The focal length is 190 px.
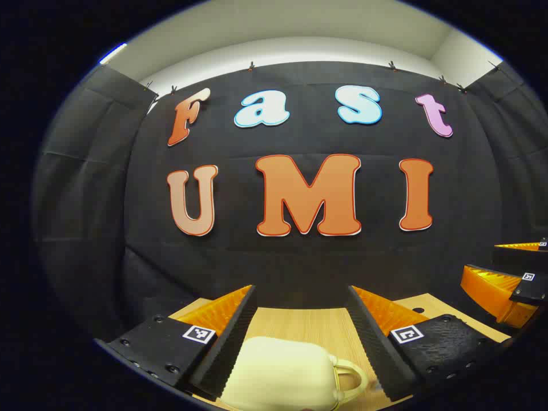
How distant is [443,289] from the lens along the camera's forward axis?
1.499 feet

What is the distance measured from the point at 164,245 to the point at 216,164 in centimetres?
50.7

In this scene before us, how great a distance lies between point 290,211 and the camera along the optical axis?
2.034 ft

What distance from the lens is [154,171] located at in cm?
76.0

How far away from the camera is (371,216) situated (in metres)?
0.57

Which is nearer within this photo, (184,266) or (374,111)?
(374,111)

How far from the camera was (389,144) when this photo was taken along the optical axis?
56.0 centimetres

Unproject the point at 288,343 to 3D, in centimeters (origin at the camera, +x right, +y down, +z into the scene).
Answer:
(2.3, 50.4, 43.0)

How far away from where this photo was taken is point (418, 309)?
0.41 meters

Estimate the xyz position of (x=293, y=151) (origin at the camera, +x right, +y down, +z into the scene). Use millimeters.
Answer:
(65, -219, 622)

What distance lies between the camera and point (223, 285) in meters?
0.71

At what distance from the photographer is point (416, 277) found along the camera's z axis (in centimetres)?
52.0

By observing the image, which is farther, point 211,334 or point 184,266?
point 184,266

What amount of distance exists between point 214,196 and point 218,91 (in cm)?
57.8

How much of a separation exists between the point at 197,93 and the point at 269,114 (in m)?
0.47

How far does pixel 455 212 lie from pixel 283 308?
0.86 meters

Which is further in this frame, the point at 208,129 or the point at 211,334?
the point at 208,129
